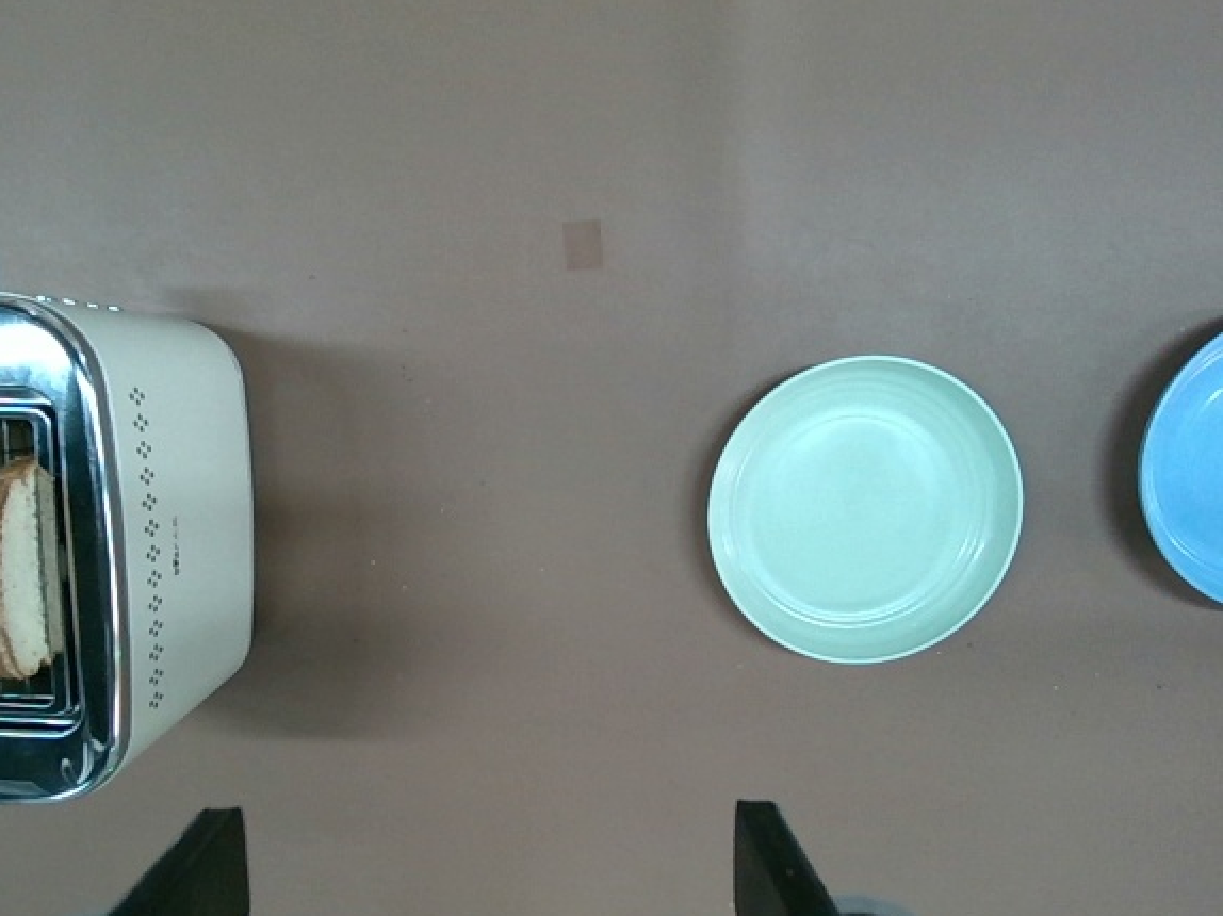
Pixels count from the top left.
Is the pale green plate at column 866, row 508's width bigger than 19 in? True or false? False
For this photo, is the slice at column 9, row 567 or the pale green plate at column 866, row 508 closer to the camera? The nearer one is the slice.
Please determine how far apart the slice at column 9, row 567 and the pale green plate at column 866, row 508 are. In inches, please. Looks like 18.8 in.
